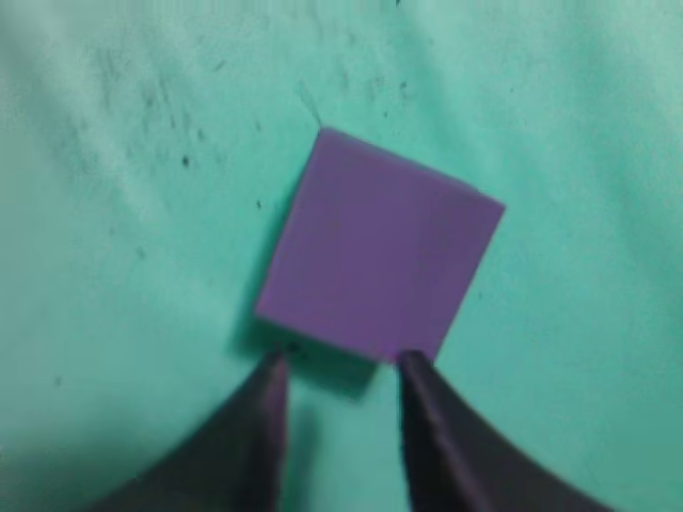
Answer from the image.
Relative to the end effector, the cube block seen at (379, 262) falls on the right.
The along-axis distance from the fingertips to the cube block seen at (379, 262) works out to three centimetres.
